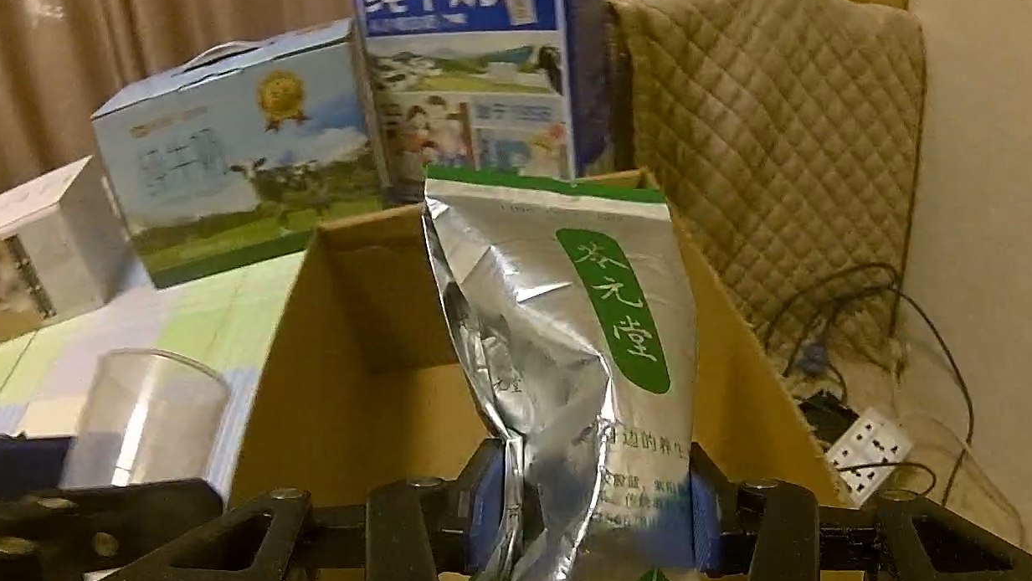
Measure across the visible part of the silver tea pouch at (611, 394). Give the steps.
True size ≈ 4.4 cm
Edge pixels: (476, 402), (692, 390)
Size in pixels = √((692 − 476)² + (402 − 390)²) = 216 px
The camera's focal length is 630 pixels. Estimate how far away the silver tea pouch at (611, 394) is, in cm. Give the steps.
Distance from the camera = focal length × true size ÷ size in pixels = 630 × 4.4 ÷ 216 = 12.8 cm
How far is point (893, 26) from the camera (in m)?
0.663
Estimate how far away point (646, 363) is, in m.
0.120
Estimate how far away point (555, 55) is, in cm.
50.3
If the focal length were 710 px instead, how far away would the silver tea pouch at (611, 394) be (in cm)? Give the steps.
Distance from the camera = focal length × true size ÷ size in pixels = 710 × 4.4 ÷ 216 = 14.5 cm
